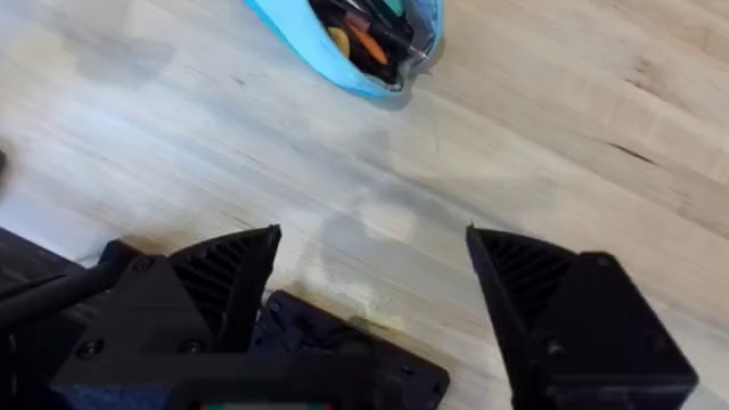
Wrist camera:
depth to the spot at (539, 38)	16 inches
the spot at (474, 331) z-depth	17 inches
the spot at (676, 18) camera range	16 inches
the spot at (563, 111) z distance from camera	16 inches
